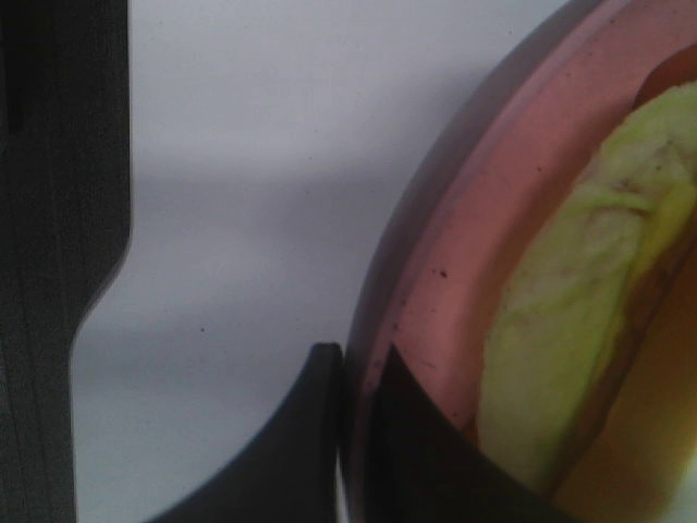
1. How far apart are the plate located at (456, 251) and point (357, 488) in real space, point to point? Use millimetres. Digits only.
52
2. What's the spatial distance between point (326, 308) and point (214, 490)? Use millimetres. Digits only.
197
3. Compute the depth of point (326, 308) in camera coordinates. Use millimetres. Digits only.
262
